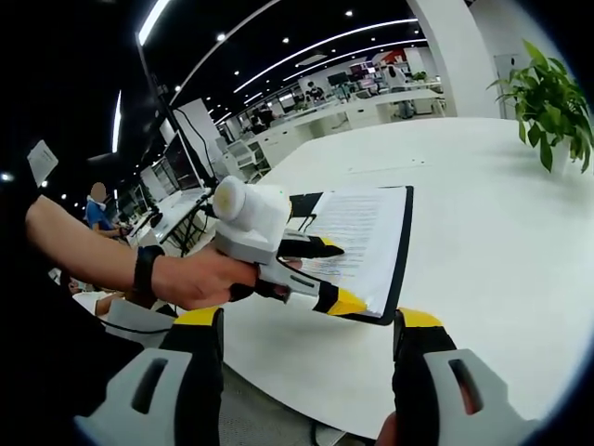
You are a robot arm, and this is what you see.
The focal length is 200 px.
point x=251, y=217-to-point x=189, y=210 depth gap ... 16.3 in.
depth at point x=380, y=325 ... 8.3 in.
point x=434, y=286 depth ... 8.4 in.
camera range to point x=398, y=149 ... 23.1 in.
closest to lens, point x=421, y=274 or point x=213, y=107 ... Point x=421, y=274.
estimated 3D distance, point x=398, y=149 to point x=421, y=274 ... 20.2 in.
